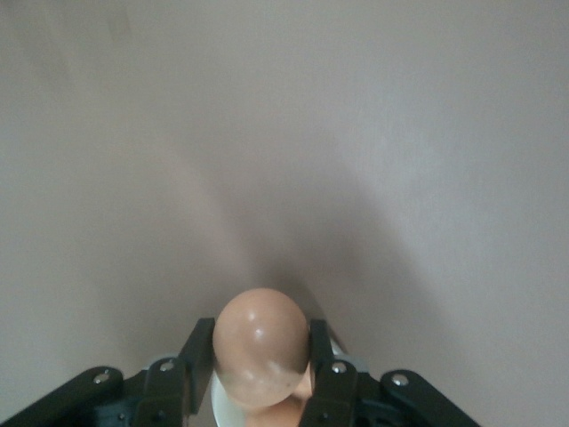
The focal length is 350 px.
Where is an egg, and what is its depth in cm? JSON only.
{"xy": [261, 328], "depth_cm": 13.7}
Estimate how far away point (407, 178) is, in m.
0.267
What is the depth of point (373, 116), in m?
0.271
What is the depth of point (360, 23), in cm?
26.9
